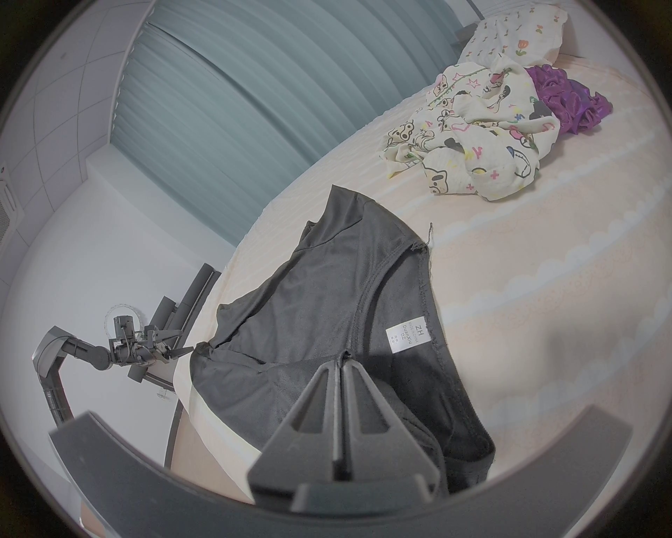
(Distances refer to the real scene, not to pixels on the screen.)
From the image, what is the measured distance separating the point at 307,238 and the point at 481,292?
11.20 inches

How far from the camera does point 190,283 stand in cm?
186.7

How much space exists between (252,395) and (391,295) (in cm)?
22.2

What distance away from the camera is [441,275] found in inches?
5.72

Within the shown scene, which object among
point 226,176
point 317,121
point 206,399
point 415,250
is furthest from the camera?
point 226,176

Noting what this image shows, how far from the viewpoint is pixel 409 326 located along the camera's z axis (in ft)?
0.431

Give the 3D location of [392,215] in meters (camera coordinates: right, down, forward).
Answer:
(0.072, -0.069, 0.218)

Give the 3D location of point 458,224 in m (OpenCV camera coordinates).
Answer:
(0.124, -0.045, 0.158)

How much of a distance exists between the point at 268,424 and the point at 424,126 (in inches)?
17.71

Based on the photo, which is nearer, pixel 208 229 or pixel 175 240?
pixel 175 240

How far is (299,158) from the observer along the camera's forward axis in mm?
1404

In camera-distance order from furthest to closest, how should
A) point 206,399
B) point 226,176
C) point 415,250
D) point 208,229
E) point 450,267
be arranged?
point 208,229
point 226,176
point 206,399
point 415,250
point 450,267

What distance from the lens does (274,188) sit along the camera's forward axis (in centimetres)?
167.2

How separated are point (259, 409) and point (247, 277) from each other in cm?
44.0

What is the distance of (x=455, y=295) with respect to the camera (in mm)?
128

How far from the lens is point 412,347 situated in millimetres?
123

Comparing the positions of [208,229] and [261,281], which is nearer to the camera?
[261,281]

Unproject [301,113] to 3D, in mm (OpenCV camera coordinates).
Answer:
(-261, -1194, 1106)

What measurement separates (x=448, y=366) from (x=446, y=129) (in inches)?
9.92

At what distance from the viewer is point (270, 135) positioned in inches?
49.46

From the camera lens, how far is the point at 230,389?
23.6 cm

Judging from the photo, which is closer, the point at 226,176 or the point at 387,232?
the point at 387,232

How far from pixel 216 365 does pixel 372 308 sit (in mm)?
355
